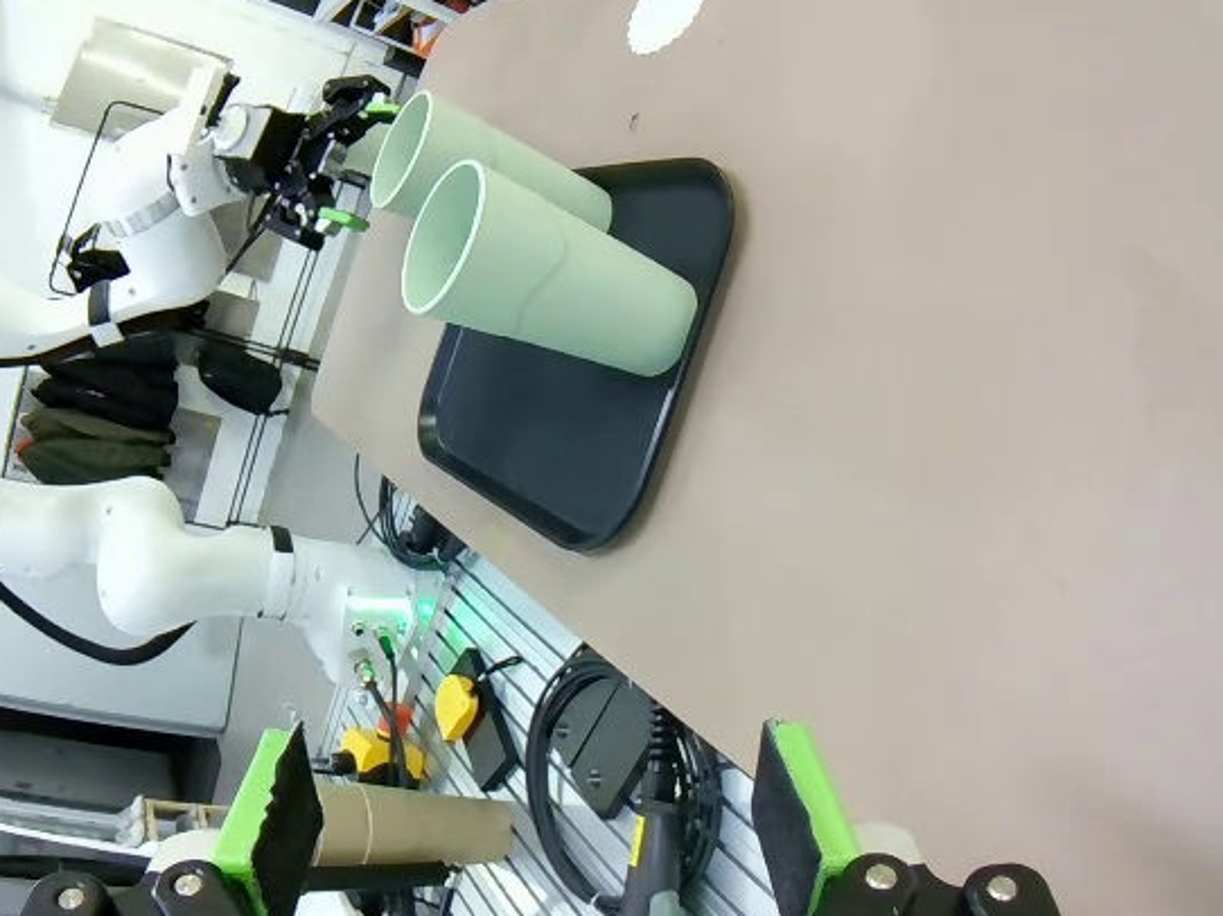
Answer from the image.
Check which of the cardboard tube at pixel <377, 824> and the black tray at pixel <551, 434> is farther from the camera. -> The cardboard tube
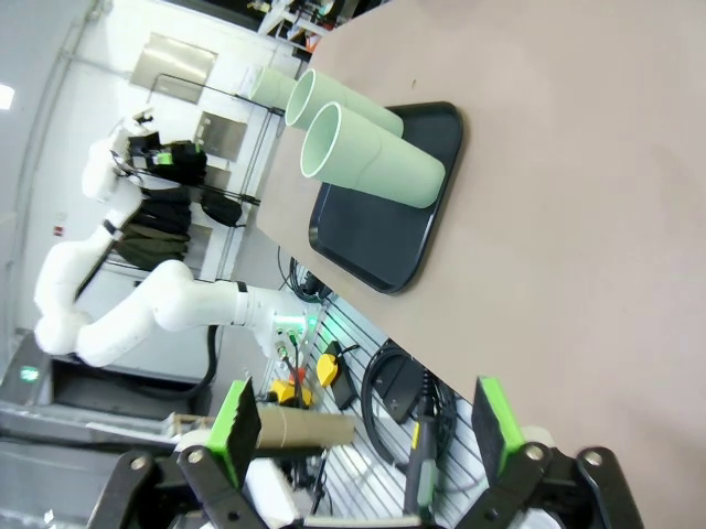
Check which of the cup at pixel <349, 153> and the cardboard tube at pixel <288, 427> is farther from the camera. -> The cardboard tube
